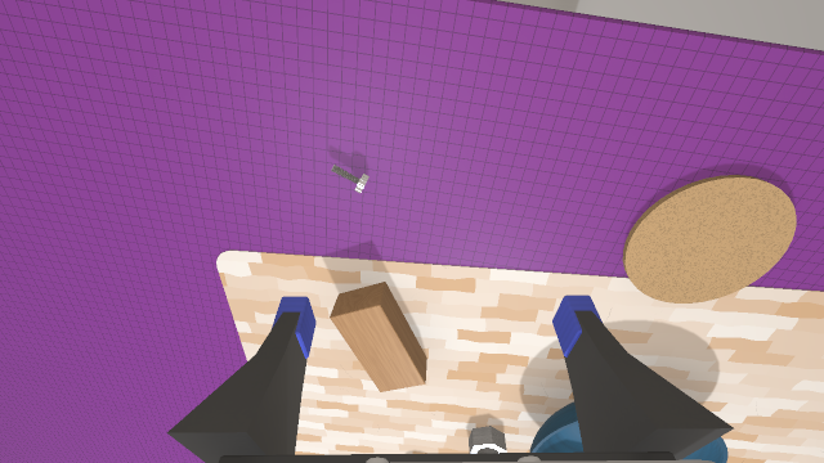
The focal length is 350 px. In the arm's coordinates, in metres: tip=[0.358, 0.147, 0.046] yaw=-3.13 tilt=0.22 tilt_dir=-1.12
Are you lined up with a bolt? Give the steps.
Bolt: pixel (352, 178)
Where the gripper would land: (440, 188)
Offset right in the picture ≈ -0.054 m
Offset up in the picture ≈ 0.008 m
Picture right, in the arm's axes = (cos(yaw), sin(yaw)) = (cos(-3.13), sin(-3.13)) = (-1.000, -0.012)
Picture up, in the arm's axes = (-sin(yaw), cos(yaw)) = (0.012, -1.000)
Move = offset right * picture right + offset up * picture up = -0.054 * (-1.000, -0.012) + 0.008 * (0.012, -1.000) = (0.054, -0.007) m
New position = tip + move = (0.358, 0.147) + (0.054, -0.007) = (0.412, 0.140) m
Distance to move = sqrt(0.054^2 + (-0.007)^2) = 0.054 m
Lined up (within 0.02 m)? 0.054 >= 0.02, so no
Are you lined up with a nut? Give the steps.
Nut: pixel (487, 440)
Where the gripper would land: (440, 188)
Offset right in the picture ≈ 0.057 m
Offset up in the picture ≈ -0.252 m
Picture right, in the arm's axes = (cos(yaw), sin(yaw)) = (cos(-3.13), sin(-3.13)) = (-1.000, -0.012)
Picture up, in the arm's axes = (-sin(yaw), cos(yaw)) = (0.012, -1.000)
Move = offset right * picture right + offset up * picture up = 0.057 * (-1.000, -0.012) + (-0.252) * (0.012, -1.000) = (-0.060, 0.251) m
New position = tip + move = (0.358, 0.147) + (-0.060, 0.251) = (0.298, 0.398) m
Distance to move = sqrt((-0.060)^2 + 0.251^2) = 0.258 m
Lined up (within 0.02 m)? 0.258 >= 0.02, so no
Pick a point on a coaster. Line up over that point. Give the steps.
Coaster: pixel (708, 238)
Where the gripper would land: (440, 188)
Offset right in the picture ≈ 0.169 m
Offset up in the picture ≈ -0.024 m
Picture right, in the arm's axes = (cos(yaw), sin(yaw)) = (cos(-3.13), sin(-3.13)) = (-1.000, -0.012)
Picture up, in the arm's axes = (-sin(yaw), cos(yaw)) = (0.012, -1.000)
Move = offset right * picture right + offset up * picture up = 0.169 * (-1.000, -0.012) + (-0.024) * (0.012, -1.000) = (-0.169, 0.022) m
New position = tip + move = (0.358, 0.147) + (-0.169, 0.022) = (0.189, 0.169) m
Distance to move = sqrt((-0.169)^2 + 0.022^2) = 0.170 m
Lined up before moving (within 0.02 m)? 0.170 >= 0.02, so no
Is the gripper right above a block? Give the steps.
Block: pixel (380, 337)
Where the gripper would land: (440, 188)
Offset right in the picture ≈ -0.037 m
Offset up in the picture ≈ -0.108 m
Picture right, in the arm's axes = (cos(yaw), sin(yaw)) = (cos(-3.13), sin(-3.13)) = (-1.000, -0.012)
Picture up, in the arm's axes = (-sin(yaw), cos(yaw)) = (0.012, -1.000)
Move = offset right * picture right + offset up * picture up = -0.037 * (-1.000, -0.012) + (-0.108) * (0.012, -1.000) = (0.036, 0.108) m
New position = tip + move = (0.358, 0.147) + (0.036, 0.108) = (0.394, 0.255) m
Distance to move = sqrt(0.036^2 + 0.108^2) = 0.114 m
Lined up (within 0.02 m)? 0.114 >= 0.02, so no
